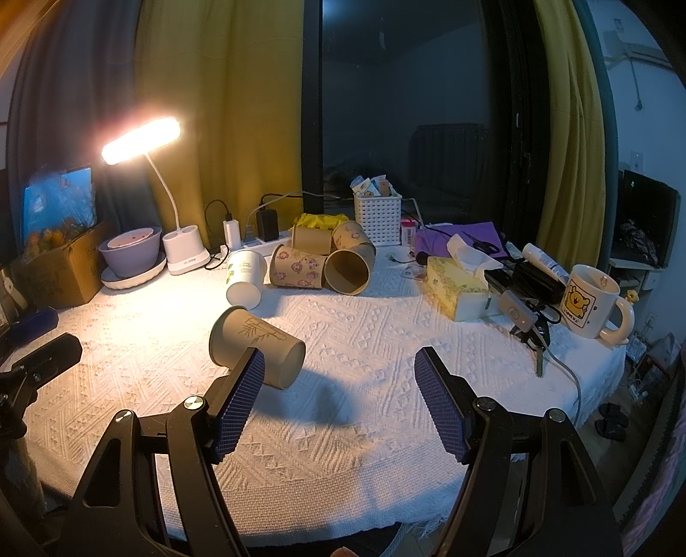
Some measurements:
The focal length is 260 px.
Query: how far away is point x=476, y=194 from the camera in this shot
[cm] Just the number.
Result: 99.4
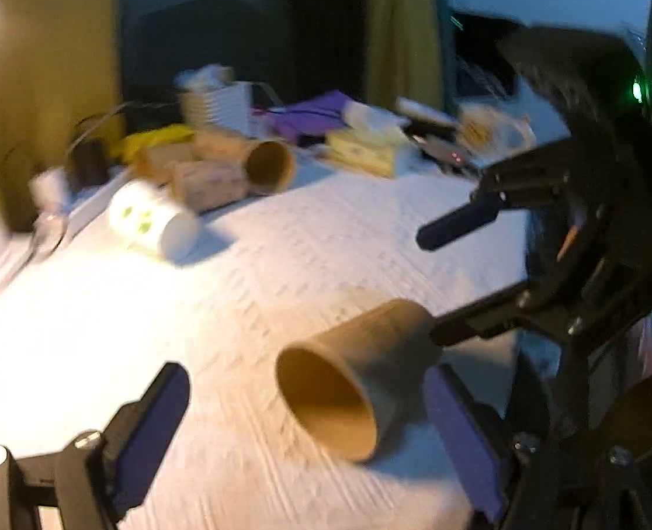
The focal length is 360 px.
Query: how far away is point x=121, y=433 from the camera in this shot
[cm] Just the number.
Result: 6.9
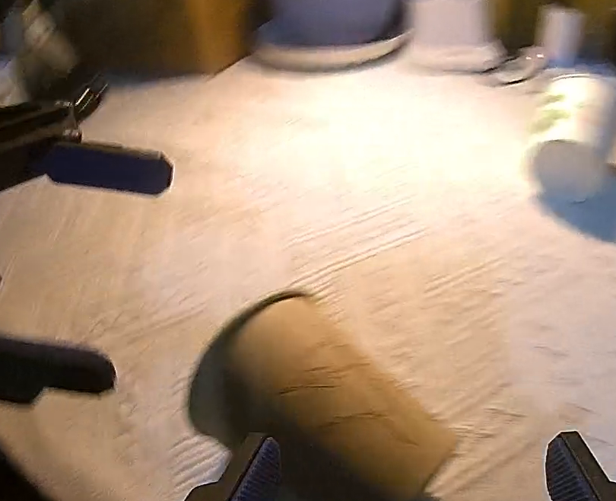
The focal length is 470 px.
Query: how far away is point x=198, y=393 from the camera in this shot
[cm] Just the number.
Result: 15.6
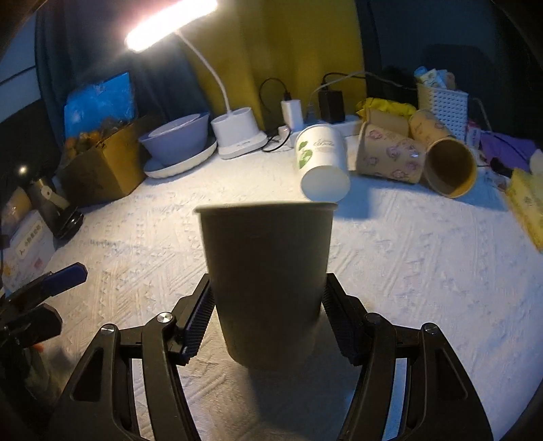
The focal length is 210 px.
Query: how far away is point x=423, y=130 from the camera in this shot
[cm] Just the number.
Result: 24.4
